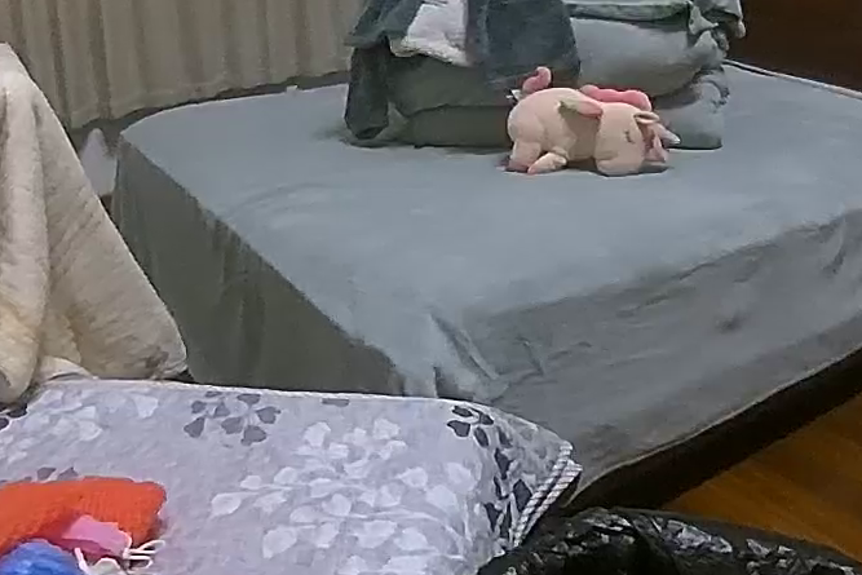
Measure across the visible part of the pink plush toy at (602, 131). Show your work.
Real span ≈ 29.4 cm
Opposite edges: (509, 129), (672, 134)
Span in the image = √((672 − 509)² + (134 − 129)²) = 163 px
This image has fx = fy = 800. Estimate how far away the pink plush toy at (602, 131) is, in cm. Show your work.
Distance = focal length × real span / span in the image = 800 × 29.4 / 163 = 144.3 cm
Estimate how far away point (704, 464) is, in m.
1.337
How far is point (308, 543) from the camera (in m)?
0.497
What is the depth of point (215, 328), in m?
1.470
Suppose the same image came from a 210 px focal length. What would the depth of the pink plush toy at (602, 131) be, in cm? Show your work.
Distance = focal length × real span / span in the image = 210 × 29.4 / 163 = 37.9 cm
